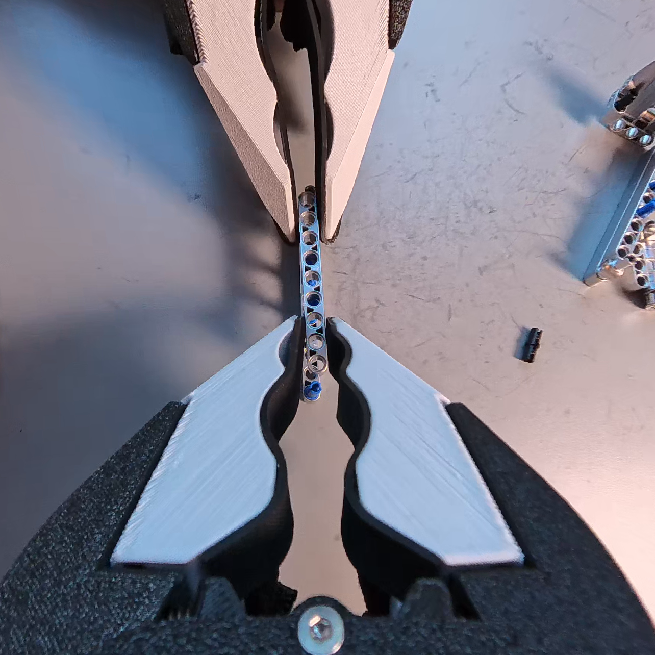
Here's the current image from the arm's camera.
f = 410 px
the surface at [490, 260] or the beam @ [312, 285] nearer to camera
The beam @ [312, 285] is in front.
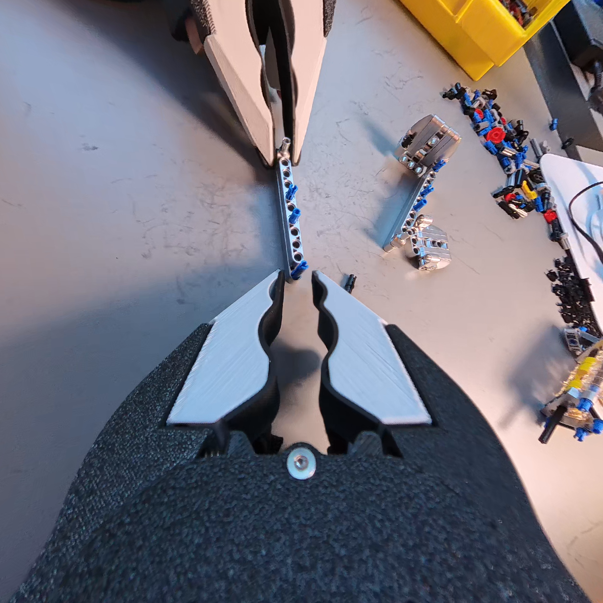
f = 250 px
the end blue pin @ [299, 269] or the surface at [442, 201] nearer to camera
The end blue pin @ [299, 269] is in front.
